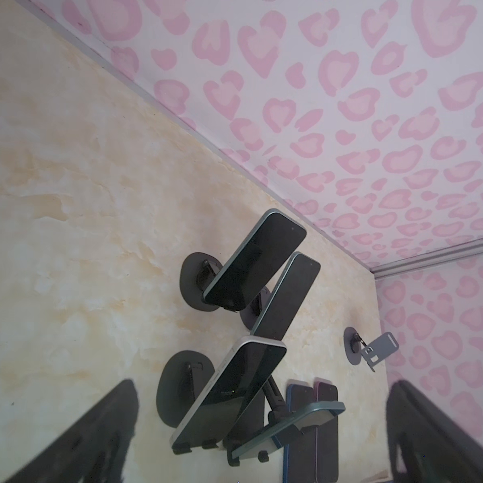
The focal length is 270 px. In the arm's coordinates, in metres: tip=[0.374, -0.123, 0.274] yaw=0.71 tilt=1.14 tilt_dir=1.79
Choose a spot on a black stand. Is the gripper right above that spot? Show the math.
Black stand: at (201, 267)
Spot straight below the gripper: (59, 393)
Offset right in the image ≈ 0.138 m
Offset up in the image ≈ 0.157 m
Image right, in the arm's axes = (cos(yaw), sin(yaw)) = (cos(0.71), sin(0.71)) = (0.758, 0.652)
Image up, in the arm's axes = (-sin(yaw), cos(yaw)) = (-0.652, 0.758)
Move = offset right · image right + offset up · image up = 0.138 · (0.758, 0.652) + 0.157 · (-0.652, 0.758) = (0.002, 0.209) m
Goal = tip + move = (0.374, -0.123) + (0.002, 0.209) = (0.376, 0.086) m
Distance to move = √(0.002² + 0.209²) = 0.209 m
Lined up (within 0.02 m)? 0.209 ≥ 0.02, so no
